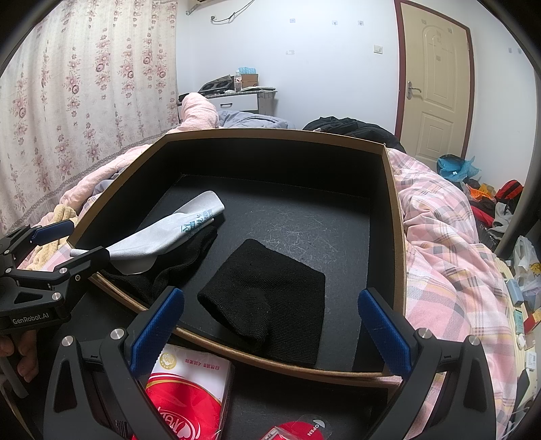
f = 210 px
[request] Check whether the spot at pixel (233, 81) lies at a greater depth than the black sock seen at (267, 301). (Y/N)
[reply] Y.
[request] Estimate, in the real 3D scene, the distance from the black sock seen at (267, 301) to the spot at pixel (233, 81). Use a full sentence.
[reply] The straight-line distance between the black sock seen at (267, 301) and the spot at pixel (233, 81) is 2.136 m.
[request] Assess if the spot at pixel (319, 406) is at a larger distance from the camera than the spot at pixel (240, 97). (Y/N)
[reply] N.
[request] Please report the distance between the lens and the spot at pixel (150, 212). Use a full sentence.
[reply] The camera is separated from the spot at pixel (150, 212) by 0.284 m.
